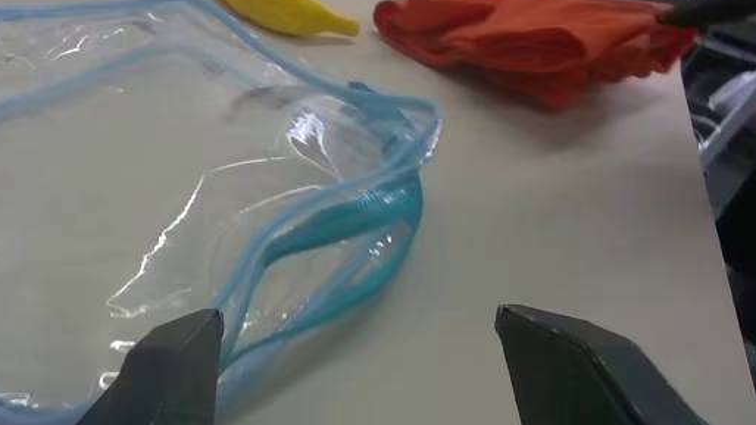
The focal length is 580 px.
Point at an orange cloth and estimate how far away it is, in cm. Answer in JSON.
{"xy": [547, 44], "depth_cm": 39.6}
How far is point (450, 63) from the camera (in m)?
0.450
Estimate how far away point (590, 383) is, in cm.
7.1
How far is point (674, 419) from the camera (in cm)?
6.4
